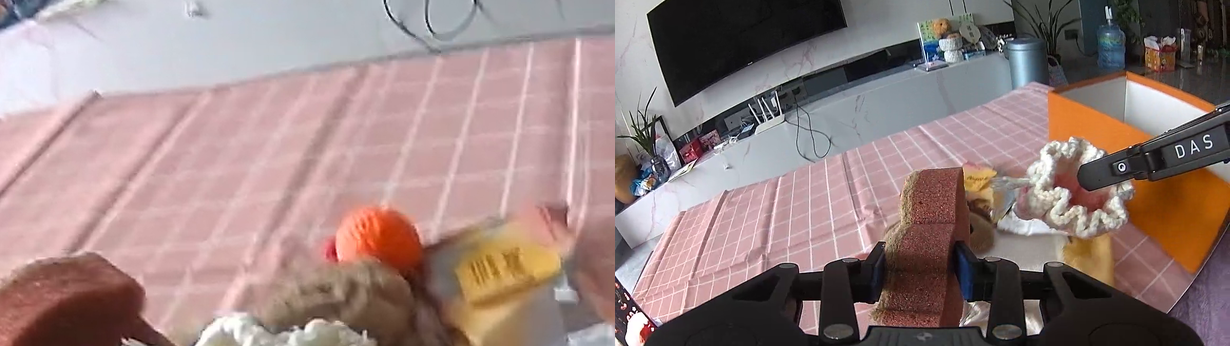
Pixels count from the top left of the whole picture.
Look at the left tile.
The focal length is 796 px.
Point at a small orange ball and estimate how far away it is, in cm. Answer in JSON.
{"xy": [376, 235], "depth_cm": 39.0}
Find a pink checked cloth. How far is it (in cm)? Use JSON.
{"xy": [275, 138], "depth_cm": 61.1}
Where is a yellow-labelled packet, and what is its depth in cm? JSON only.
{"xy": [510, 275], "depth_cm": 36.0}
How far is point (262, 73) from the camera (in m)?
1.85
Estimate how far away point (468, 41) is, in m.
1.65
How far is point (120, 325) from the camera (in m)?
0.22
